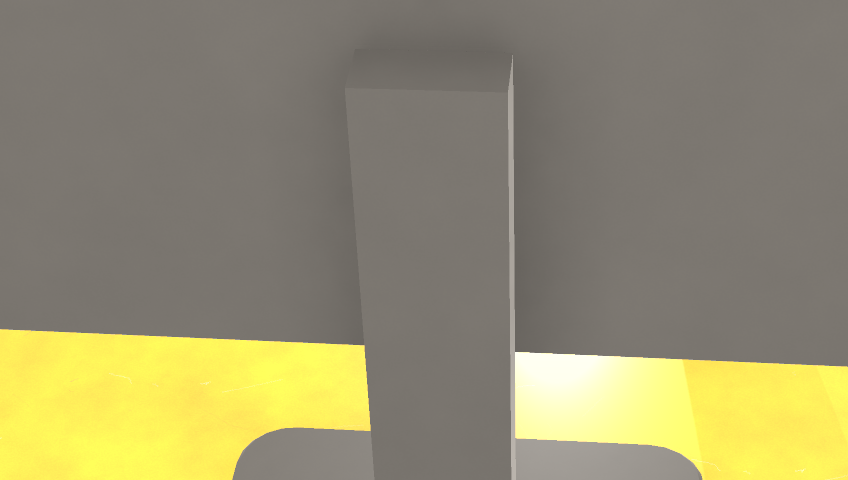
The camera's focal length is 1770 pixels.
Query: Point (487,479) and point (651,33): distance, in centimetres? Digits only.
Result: 20.1
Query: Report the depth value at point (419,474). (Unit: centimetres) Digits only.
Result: 70.4
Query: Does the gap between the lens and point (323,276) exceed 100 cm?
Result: No.
